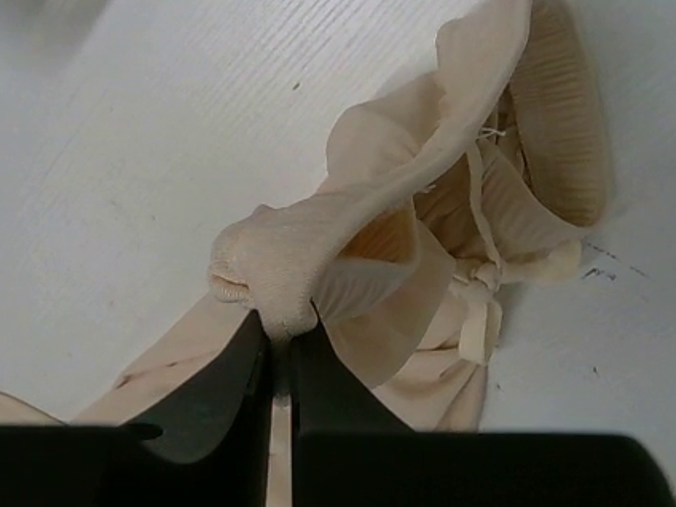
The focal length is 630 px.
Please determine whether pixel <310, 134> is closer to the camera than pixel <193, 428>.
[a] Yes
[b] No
b

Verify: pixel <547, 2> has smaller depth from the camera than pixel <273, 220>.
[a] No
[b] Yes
a

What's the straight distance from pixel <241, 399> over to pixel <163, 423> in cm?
1.3 cm

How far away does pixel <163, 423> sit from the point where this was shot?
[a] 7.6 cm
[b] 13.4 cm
a

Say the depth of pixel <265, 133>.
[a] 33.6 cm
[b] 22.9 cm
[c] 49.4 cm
a

